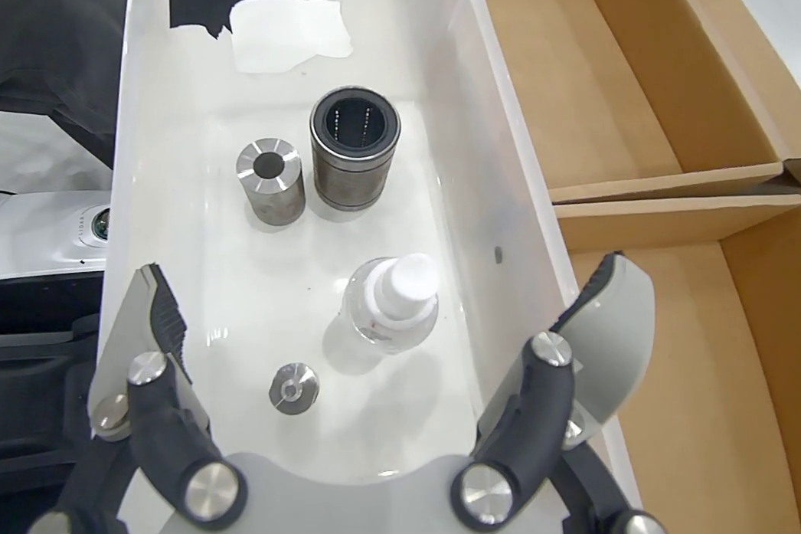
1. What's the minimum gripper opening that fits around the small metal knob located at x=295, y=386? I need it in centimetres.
2.4 cm
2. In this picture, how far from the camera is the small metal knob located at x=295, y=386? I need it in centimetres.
18.0 cm
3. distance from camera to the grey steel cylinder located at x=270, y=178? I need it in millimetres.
213 mm
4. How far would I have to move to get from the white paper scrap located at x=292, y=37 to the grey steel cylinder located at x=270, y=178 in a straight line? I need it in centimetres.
9.7 cm
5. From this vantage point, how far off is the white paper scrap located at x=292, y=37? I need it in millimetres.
232 mm
